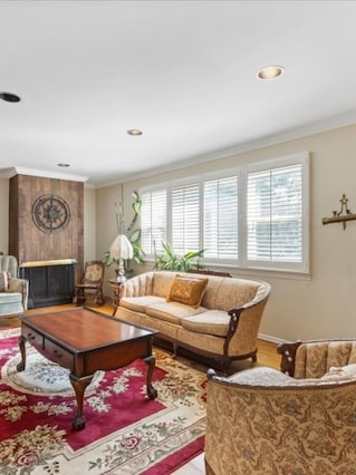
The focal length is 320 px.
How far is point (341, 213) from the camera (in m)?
3.367
